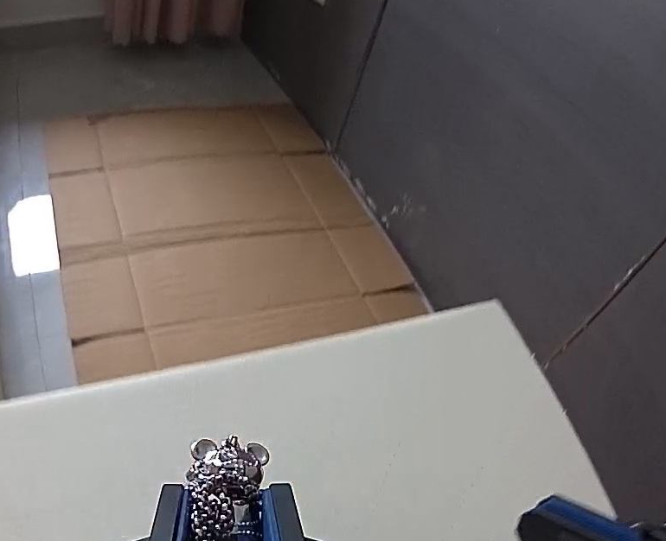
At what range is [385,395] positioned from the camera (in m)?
0.357

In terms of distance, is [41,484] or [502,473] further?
[502,473]

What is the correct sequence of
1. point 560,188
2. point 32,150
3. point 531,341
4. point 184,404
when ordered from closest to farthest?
1. point 184,404
2. point 560,188
3. point 531,341
4. point 32,150

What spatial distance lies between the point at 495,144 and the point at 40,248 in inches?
32.72

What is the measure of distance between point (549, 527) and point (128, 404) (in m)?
0.240

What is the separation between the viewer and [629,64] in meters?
0.617

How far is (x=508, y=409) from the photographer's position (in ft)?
1.252

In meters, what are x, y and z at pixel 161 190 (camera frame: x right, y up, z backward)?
(-0.352, 0.175, -1.072)

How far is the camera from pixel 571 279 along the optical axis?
766mm

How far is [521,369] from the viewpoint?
41.1cm

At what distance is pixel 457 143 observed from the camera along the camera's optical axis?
0.943 metres

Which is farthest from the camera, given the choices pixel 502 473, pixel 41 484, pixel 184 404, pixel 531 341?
pixel 531 341

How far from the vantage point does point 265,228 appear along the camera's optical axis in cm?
107.5

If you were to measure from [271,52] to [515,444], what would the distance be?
142.4cm

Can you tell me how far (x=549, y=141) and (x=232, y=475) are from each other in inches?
30.88

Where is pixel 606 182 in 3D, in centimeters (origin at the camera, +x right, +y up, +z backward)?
(39.6, 13.8, -69.0)

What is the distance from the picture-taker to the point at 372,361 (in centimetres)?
37.2

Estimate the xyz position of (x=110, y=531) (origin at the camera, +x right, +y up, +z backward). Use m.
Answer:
(-0.115, -0.138, -0.240)

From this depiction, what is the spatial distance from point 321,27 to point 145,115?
0.496 metres

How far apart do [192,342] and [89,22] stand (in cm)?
116.6

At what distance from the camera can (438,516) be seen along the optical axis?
30.8cm

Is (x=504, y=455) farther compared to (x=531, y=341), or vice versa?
(x=531, y=341)

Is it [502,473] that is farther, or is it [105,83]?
[105,83]
